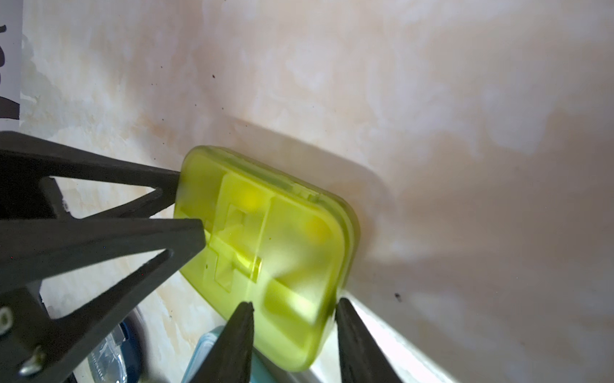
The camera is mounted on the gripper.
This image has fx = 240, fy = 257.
Work out how far the surface at (x=150, y=109) is from the camera's viewpoint. [inches] Leave out the unit. 6.8
i need the depth for the surface at (x=300, y=68)
[inches] Leave out the unit. 4.3
How far is the surface at (x=156, y=332) from where the picture was taken (inches)? Leave out the unit. 7.5
